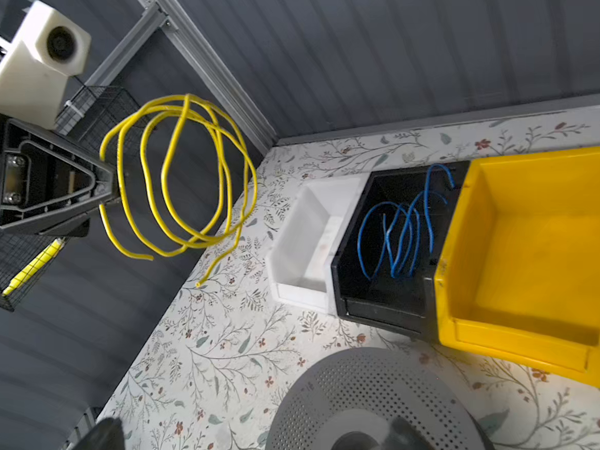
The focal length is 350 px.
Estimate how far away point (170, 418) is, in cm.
56.8
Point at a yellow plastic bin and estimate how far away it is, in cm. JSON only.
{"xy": [533, 275], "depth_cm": 34.0}
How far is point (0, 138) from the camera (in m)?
0.211
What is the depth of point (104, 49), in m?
0.679
